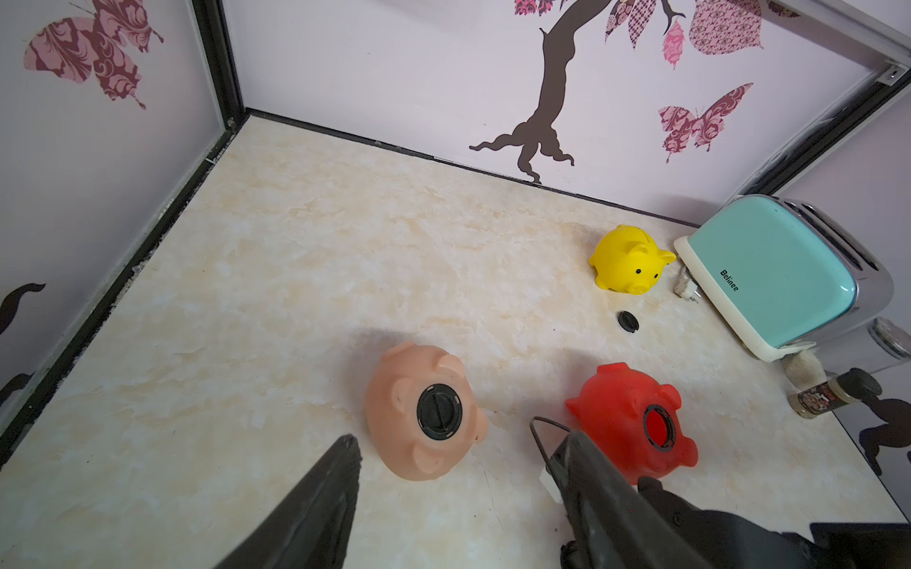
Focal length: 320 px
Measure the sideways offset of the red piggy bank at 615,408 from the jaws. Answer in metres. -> 0.172 to the right
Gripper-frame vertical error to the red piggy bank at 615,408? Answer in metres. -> 0.194 down
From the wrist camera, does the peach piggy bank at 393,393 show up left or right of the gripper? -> left
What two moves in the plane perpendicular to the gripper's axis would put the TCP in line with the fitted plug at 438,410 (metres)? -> 0.018 to the left, 0.144 down
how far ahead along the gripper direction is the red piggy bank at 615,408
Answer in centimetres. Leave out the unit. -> 18.6
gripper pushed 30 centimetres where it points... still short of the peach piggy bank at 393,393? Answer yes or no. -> No.
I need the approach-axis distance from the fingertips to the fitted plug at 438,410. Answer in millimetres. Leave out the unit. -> 141
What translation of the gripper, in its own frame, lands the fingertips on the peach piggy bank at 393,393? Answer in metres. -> 0.054 to the left, 0.116 down, 0.133 forward
